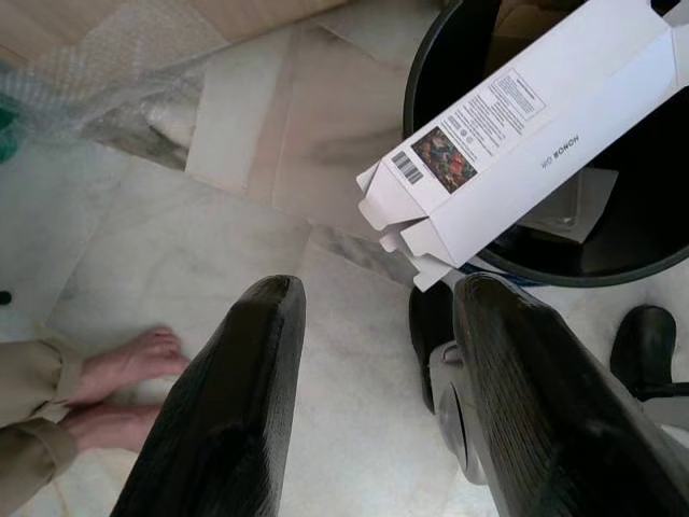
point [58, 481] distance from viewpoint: 74 cm
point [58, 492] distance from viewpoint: 74 cm
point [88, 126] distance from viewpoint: 74 cm
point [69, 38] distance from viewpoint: 53 cm
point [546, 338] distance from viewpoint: 7 cm
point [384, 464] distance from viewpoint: 65 cm
